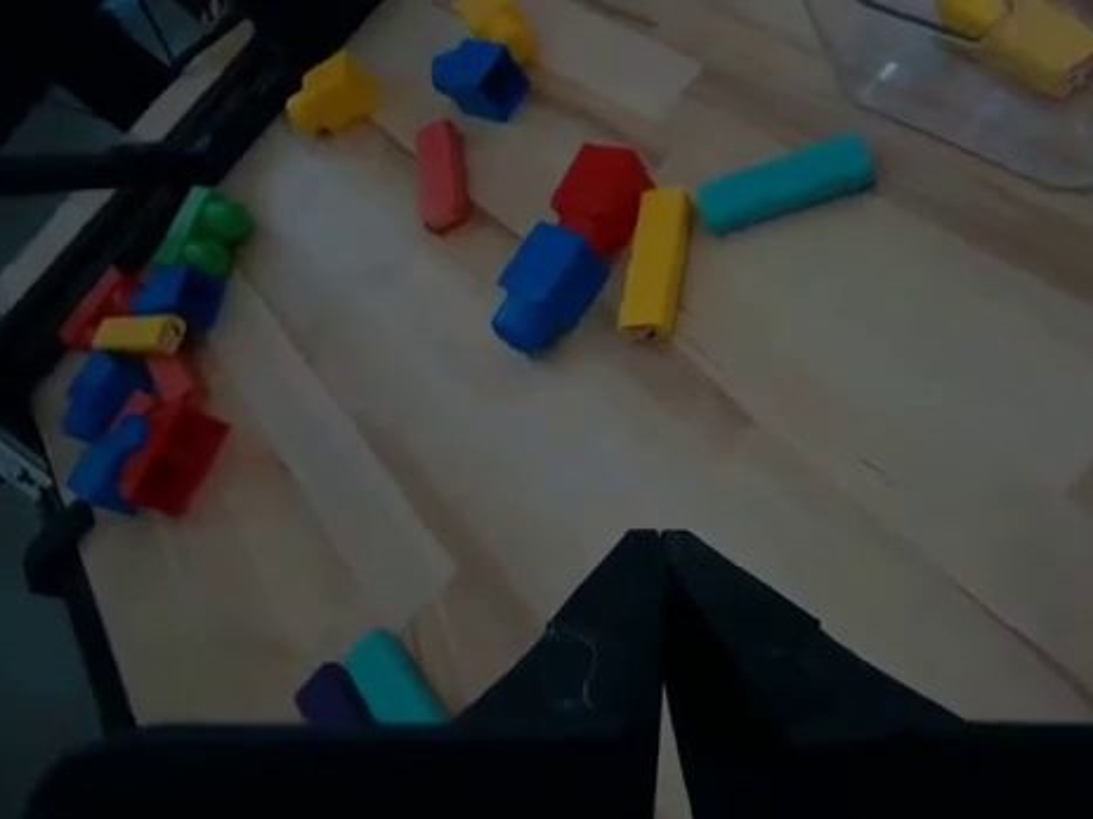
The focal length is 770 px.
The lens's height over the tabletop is 29 cm.
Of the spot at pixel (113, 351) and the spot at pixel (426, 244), the spot at pixel (113, 351) is higher.
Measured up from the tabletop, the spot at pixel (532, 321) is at 2 cm.
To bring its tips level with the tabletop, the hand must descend 19 cm.
